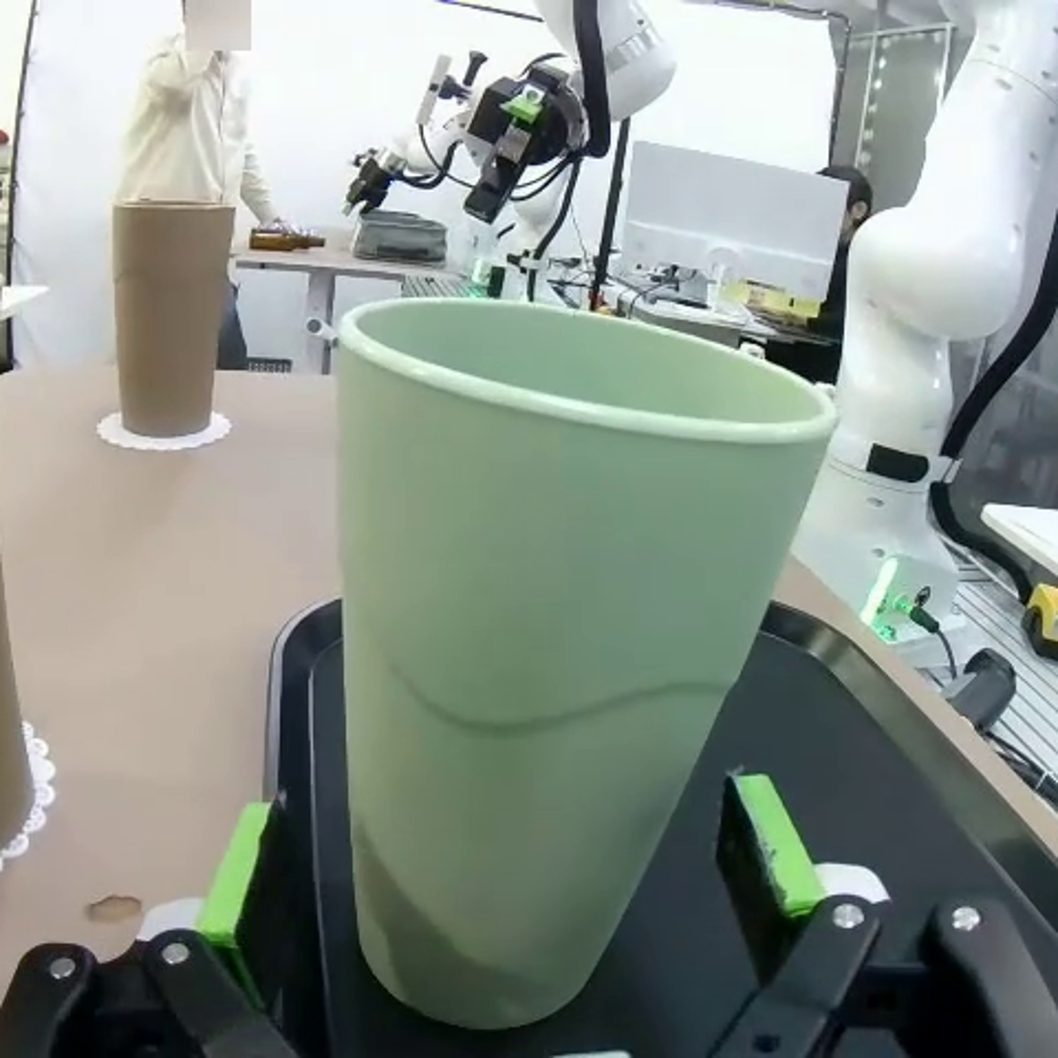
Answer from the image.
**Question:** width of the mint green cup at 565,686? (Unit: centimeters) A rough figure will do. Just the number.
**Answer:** 7

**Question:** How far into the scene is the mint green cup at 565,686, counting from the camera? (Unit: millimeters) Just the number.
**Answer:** 114

